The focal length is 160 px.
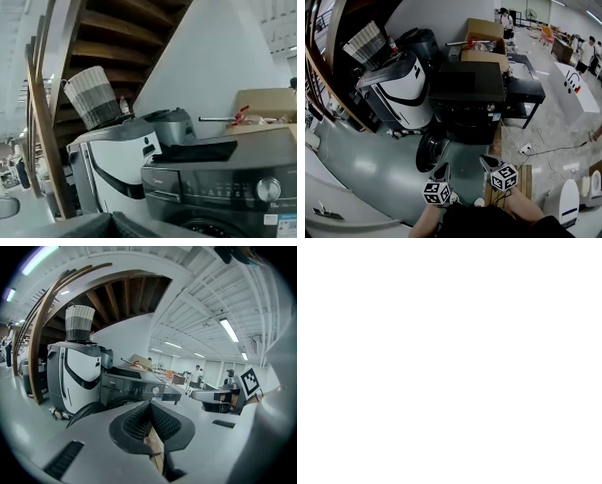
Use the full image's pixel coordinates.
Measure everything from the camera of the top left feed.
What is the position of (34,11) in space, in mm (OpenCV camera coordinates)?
(-1062, -1113, 1218)

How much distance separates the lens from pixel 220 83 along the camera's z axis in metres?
1.824

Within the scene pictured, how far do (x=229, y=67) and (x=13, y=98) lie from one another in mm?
4411

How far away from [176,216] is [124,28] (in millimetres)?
1634

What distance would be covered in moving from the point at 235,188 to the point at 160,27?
1943 millimetres

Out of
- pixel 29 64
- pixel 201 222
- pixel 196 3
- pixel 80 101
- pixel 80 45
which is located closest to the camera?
pixel 201 222

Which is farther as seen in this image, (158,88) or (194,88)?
(158,88)

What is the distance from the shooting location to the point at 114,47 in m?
1.673

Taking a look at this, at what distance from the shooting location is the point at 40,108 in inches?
63.07

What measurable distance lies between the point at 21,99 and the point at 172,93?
3.825 meters

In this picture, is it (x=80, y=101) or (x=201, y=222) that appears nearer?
(x=201, y=222)

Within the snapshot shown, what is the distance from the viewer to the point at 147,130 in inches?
46.77

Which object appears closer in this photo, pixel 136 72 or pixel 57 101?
pixel 57 101

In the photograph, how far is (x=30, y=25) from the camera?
1377 millimetres

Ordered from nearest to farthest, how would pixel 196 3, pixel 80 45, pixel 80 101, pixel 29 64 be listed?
pixel 80 101 → pixel 80 45 → pixel 29 64 → pixel 196 3

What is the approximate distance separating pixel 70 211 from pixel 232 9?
2989 millimetres

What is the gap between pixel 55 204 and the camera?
5.651ft

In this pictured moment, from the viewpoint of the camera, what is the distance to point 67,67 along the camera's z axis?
4.293ft

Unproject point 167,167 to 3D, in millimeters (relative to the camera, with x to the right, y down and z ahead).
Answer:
(79, 189, 622)

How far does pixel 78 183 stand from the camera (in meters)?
1.185

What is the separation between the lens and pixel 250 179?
0.424m

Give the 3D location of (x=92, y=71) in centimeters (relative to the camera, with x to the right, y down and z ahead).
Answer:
(-40.7, -36.6, 115.2)

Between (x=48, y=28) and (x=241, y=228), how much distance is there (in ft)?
6.436
